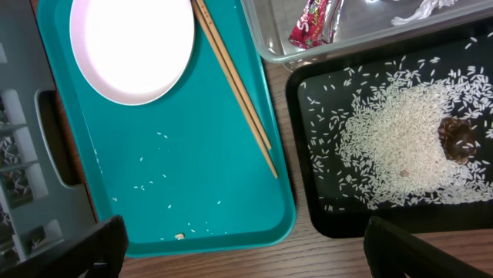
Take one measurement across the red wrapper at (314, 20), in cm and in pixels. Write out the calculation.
Actual size ~ 3.9 cm
Opposite edges: (302, 14), (335, 30)
Apparent size = sqrt((335 - 302)**2 + (30 - 14)**2) = 37 px
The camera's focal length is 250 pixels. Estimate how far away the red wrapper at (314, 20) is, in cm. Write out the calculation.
Depth = focal length * actual size / apparent size = 250 * 3.9 / 37 = 26.4 cm
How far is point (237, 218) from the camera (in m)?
0.34
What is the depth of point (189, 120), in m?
0.33
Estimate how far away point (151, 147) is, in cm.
35.5
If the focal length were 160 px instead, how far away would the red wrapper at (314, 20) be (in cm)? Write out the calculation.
Depth = focal length * actual size / apparent size = 160 * 3.9 / 37 = 16.9 cm
